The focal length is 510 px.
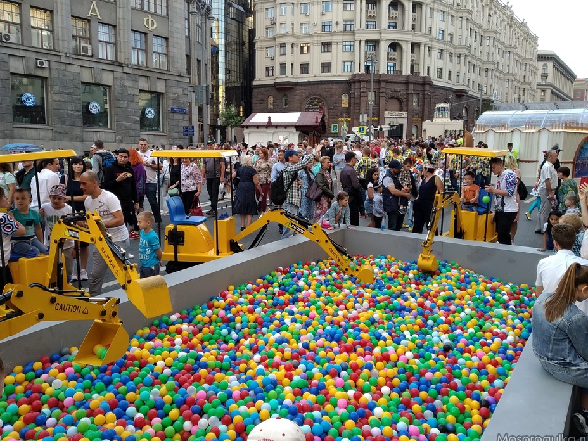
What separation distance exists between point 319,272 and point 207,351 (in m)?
3.22

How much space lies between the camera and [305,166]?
969cm

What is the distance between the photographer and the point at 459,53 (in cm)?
7550

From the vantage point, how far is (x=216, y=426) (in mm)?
4408

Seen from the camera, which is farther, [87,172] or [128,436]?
[87,172]

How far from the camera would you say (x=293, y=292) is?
7561 millimetres

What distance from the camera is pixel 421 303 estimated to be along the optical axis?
7.15 metres

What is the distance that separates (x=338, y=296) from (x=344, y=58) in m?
63.4

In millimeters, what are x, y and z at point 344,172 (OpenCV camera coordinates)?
(1138, -1081, 11477)

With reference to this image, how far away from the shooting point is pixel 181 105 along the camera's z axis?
3424 cm

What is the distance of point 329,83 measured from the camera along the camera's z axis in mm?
66240

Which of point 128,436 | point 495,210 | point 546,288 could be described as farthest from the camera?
point 495,210

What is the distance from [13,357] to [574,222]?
6.31m

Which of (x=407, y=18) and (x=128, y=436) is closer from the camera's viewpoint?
(x=128, y=436)

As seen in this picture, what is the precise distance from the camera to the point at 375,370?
5285 millimetres

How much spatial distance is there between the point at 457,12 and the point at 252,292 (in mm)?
78486

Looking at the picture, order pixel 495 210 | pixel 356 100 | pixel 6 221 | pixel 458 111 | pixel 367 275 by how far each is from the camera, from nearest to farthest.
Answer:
pixel 6 221, pixel 367 275, pixel 495 210, pixel 356 100, pixel 458 111

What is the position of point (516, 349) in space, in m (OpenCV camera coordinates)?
(2.55, 1.48, 5.83)

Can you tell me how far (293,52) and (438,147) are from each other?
45139 millimetres

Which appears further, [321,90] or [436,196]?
[321,90]

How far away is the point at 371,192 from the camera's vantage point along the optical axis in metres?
11.6

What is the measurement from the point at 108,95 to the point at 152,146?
13.9ft

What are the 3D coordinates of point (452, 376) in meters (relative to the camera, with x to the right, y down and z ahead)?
(1.63, 1.59, 5.21)
